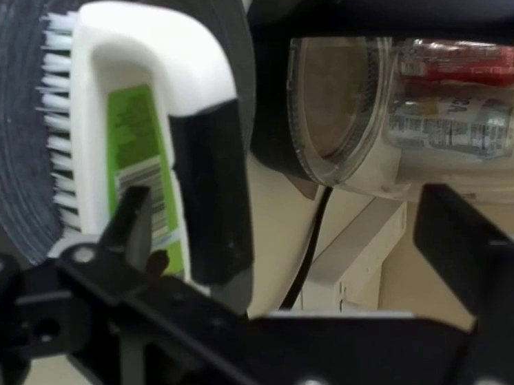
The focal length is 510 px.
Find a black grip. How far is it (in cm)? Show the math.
Location: (206, 134)
Endpoints: (181, 198), (247, 189)
Apparent span = sqrt((247 - 181)^2 + (198 - 189)^2) = 67 px
Physical span ≈ 1.9 cm
Distance = focal length * physical span / apparent span = 510 * 1.9 / 67 = 14.5 cm
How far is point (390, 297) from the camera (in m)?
0.64
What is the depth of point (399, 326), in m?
0.09
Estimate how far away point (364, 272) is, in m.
0.49
